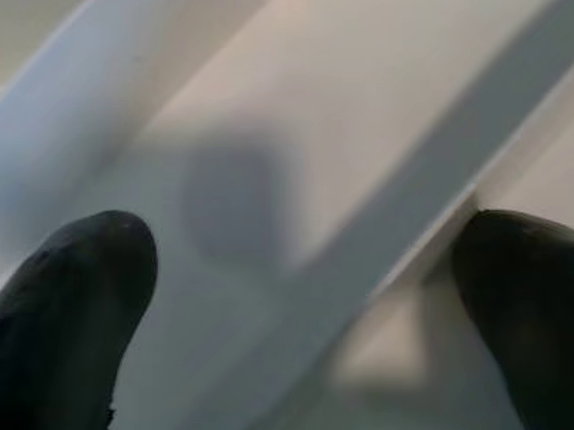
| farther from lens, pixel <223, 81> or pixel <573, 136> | Pixel <223, 81> |
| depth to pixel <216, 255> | 12 centimeters |
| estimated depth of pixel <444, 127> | 11 centimeters |
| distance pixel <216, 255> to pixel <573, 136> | 7 centimeters |
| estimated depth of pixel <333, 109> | 13 centimeters |
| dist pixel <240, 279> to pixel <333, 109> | 4 centimeters |
